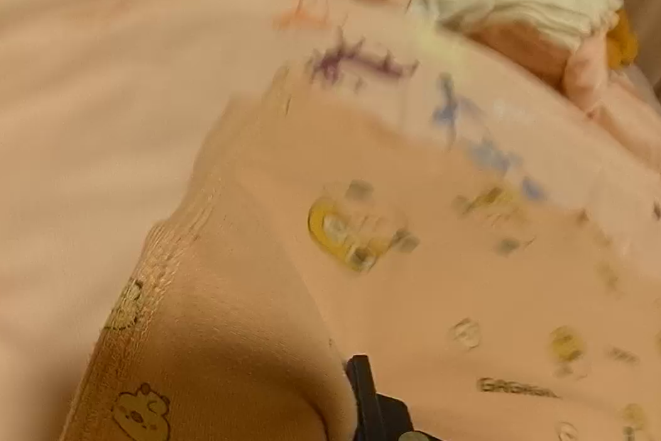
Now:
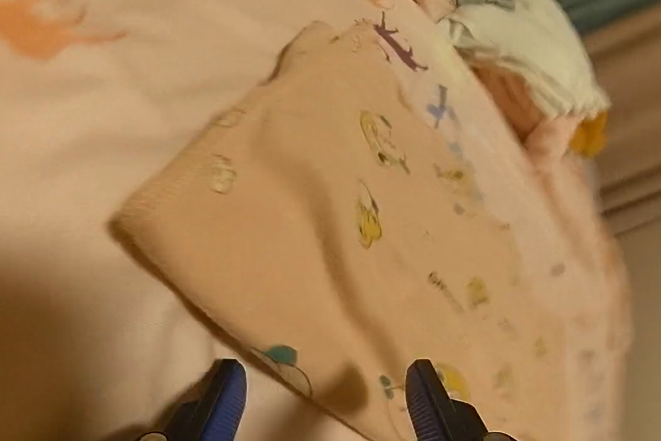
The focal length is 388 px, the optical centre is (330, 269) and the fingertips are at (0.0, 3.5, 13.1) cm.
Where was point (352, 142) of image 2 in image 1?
[302, 270]
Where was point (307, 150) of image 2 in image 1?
[241, 317]
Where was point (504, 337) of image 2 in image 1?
[618, 371]
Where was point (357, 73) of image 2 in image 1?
[295, 148]
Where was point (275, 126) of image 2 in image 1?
[193, 299]
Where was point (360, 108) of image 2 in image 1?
[307, 203]
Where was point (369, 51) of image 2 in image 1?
[309, 100]
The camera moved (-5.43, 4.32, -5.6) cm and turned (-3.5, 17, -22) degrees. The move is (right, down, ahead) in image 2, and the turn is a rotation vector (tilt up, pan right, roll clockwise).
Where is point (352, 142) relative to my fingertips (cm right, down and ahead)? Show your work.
Match in image 1: (302, 270)
Lens distortion: small
With the camera's turn undone = (302, 270) rotated by (3.5, -17, 22) degrees = (189, 212)
Disparity in x = 189 - 352 = -163 px
Pixels from centre = 189 - 330 = -141 px
Depth = (focal length × move right - pixels from centre × move ahead) / disparity = (388 × (-5.43) - (-141) × (-5.6)) / (-163) = (-2106.84 - 789.6) / (-163) = -2896.44 / (-163) = 17.8 cm
Right of the camera ≈ 1.0 cm
Down from the camera ≈ -6.1 cm
Offset = (right, down, depth) - fingertips = (1.0, -6.1, 17.8) - (0.0, 3.5, 13.1) = (1.0, -9.6, 4.7) cm
Would the fingertips close on that exact spot? no
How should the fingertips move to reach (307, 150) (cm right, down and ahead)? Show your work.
Match in image 1: (241, 317)
Lens distortion: small
With the camera's turn undone = (241, 317) rotated by (3.5, -17, 22) degrees = (101, 233)
Disparity in x = 101 - 307 = -206 px
Pixels from centre = 101 - 330 = -229 px
Depth = (focal length × move right - pixels from centre × move ahead) / disparity = (388 × (-5.43) - (-229) × (-5.6)) / (-206) = (-2106.84 - 1282.4) / (-206) = -3389.24 / (-206) = 16.5 cm
Right of the camera = (x - centre x) × depth / focal length = (307 - 330) × 16.5 / 388 = -1.0 cm
Down from the camera = (y - centre y) × depth / focal length = (150 - 269) × 16.5 / 388 = -5.1 cm
Offset = (right, down, depth) - fingertips = (-1.0, -5.1, 16.5) - (0.0, 3.5, 13.1) = (-1.0, -8.6, 3.4) cm
Would the fingertips close on that exact spot? no
